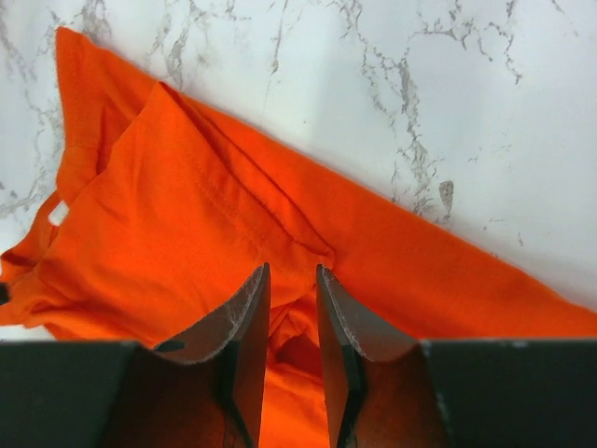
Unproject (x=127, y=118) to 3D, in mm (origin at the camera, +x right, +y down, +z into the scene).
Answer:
(-111, -70, 238)

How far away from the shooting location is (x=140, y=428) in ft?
0.125

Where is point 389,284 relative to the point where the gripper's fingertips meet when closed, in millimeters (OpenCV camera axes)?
(51, 11, 46)

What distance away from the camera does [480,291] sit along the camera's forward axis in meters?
0.180

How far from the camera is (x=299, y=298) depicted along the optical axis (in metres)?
0.205

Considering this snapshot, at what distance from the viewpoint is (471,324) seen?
0.604 feet

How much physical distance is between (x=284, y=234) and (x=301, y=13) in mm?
126

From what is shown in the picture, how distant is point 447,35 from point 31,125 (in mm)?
311

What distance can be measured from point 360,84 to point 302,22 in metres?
0.050

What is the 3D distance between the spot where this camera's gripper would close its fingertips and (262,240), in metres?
0.065

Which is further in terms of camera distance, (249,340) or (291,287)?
(291,287)

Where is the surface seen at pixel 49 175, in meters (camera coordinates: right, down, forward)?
(-0.197, -0.040, 0.289)

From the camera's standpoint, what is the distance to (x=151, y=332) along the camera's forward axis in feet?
0.818

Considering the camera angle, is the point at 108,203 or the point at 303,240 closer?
the point at 303,240

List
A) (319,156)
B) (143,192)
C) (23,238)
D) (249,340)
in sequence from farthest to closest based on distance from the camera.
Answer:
(23,238), (143,192), (319,156), (249,340)

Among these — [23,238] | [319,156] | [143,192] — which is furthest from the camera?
[23,238]

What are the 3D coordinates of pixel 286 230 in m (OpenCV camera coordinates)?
(-0.006, 0.003, 0.209)

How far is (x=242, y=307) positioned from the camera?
10.1 cm

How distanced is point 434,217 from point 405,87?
0.230 ft

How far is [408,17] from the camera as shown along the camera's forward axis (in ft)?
0.612

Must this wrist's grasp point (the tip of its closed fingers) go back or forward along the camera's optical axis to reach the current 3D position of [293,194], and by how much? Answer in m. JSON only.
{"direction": "forward", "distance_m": 0.060}

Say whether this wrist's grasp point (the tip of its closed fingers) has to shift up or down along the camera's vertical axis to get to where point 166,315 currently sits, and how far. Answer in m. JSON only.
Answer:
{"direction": "down", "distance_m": 0.040}

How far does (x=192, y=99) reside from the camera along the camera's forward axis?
0.228 m

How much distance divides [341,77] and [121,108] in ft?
0.481

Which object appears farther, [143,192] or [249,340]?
[143,192]

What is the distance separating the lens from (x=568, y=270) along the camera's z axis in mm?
171

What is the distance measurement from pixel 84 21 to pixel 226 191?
0.176 metres
